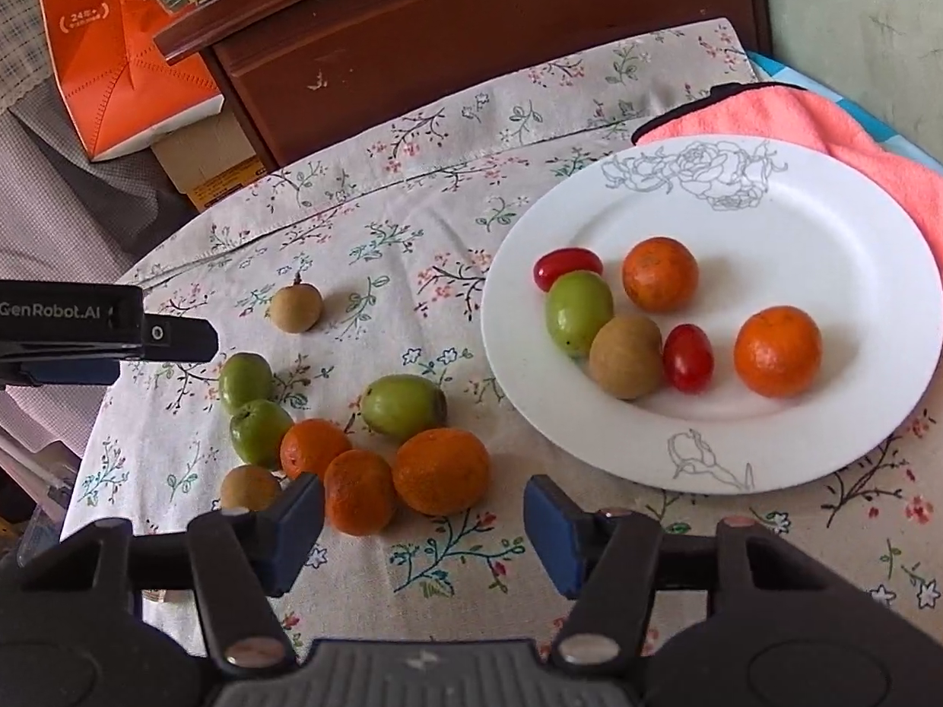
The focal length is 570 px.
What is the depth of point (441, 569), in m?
0.185
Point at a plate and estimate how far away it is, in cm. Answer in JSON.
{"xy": [886, 207], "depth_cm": 18.2}
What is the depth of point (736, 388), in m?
0.179
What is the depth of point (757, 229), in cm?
22.2
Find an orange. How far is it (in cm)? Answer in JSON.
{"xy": [441, 461], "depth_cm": 18.4}
